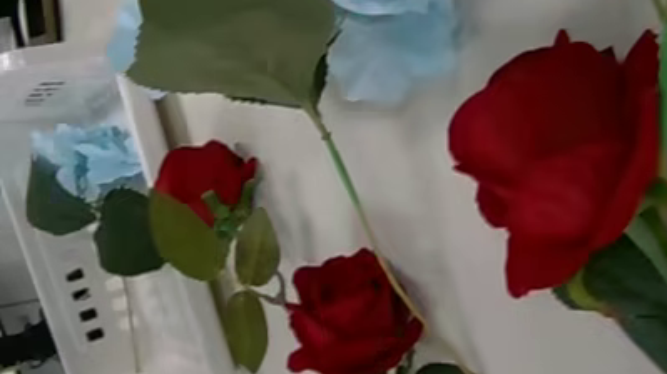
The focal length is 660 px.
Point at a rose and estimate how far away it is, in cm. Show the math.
Pixel: (567, 151)
Edges: (534, 51), (614, 240)
Apparent size = √((614 − 534)² + (240 − 51)²) = 205 px
Actual size ≈ 6.6 cm
Depth = focal length × actual size ÷ apparent size = 660 × 6.6 ÷ 205 = 21.2 cm
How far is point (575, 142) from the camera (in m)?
0.20
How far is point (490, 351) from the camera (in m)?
0.36
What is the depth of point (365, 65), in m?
0.28
